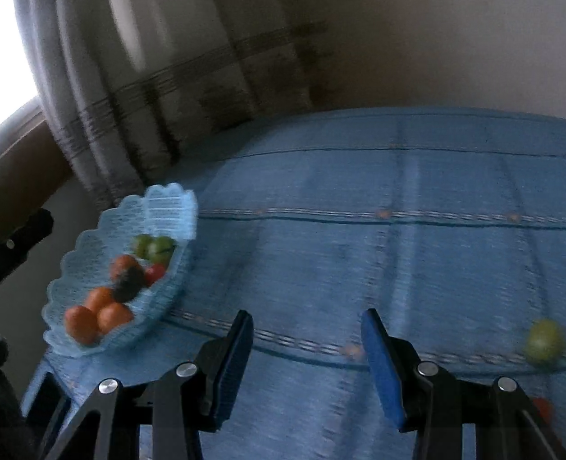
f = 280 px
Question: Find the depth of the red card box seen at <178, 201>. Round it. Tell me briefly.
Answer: I can't find the red card box in this picture.

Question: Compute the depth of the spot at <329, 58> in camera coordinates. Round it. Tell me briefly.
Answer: 38in or so.

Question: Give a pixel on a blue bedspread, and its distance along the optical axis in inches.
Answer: <399, 173>, 11in

